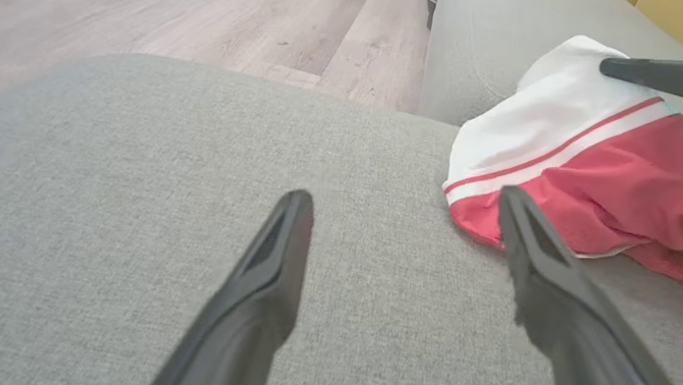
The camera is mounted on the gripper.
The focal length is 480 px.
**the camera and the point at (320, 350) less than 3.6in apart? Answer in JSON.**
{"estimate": false}

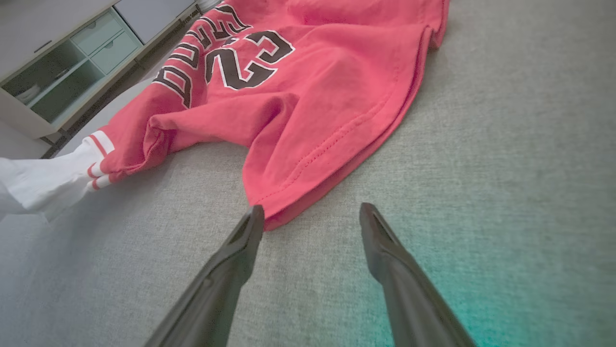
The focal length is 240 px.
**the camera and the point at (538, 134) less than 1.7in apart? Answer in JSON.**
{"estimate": false}

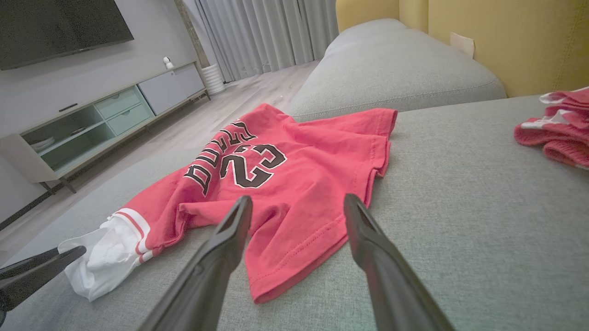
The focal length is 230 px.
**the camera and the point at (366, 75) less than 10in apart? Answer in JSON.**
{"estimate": false}

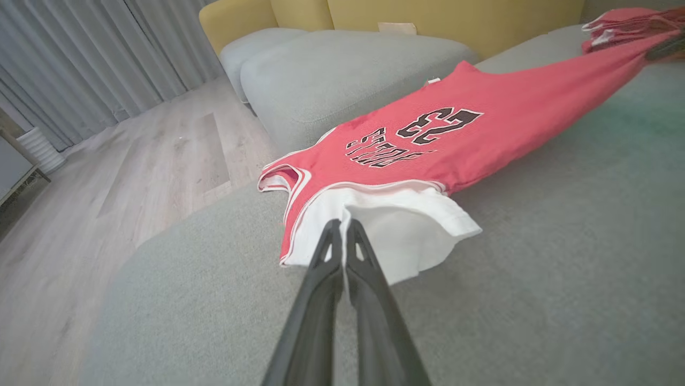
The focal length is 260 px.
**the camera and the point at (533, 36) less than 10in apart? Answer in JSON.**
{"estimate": false}

